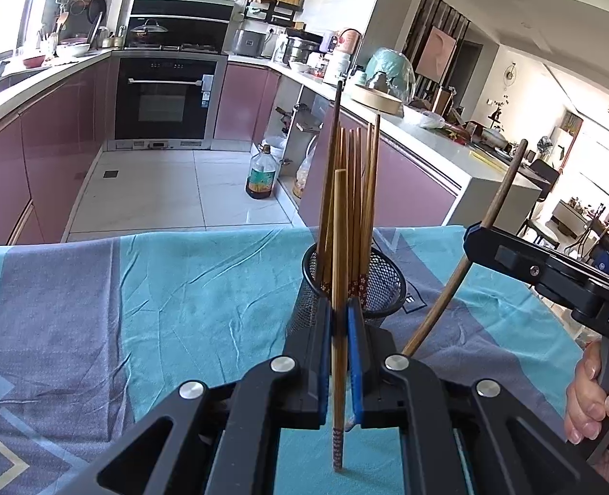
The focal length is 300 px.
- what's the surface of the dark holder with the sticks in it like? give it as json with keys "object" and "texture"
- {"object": "dark holder", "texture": "wire mesh"}
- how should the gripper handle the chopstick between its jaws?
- keep a light but steady grip on it so it doesn't slip or twist, and avoid knocking the others in the holder.
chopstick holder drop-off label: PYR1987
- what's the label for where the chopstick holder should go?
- the chopstick holder should go to the spot labelled PYR1987.
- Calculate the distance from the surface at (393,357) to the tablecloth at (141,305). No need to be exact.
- 24cm
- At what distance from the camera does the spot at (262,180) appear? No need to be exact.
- 168cm
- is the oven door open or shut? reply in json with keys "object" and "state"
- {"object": "oven door", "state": "shut"}
